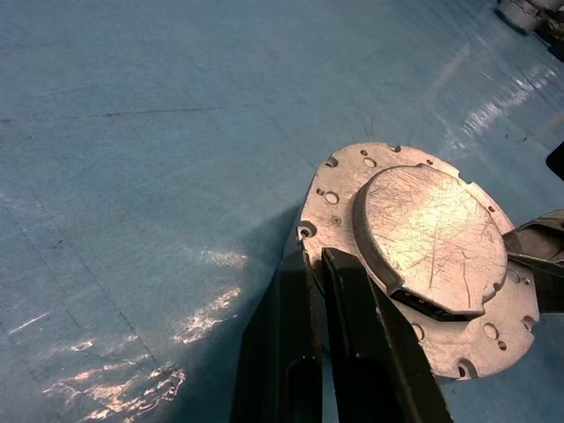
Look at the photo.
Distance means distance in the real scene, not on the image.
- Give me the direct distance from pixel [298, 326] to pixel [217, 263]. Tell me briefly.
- Estimated: 7.3cm.
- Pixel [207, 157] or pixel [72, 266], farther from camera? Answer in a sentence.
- Pixel [207, 157] is the more distant one.
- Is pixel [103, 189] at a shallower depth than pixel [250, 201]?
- Yes.
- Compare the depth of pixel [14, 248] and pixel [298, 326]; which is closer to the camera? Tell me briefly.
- Pixel [298, 326], by the look of it.
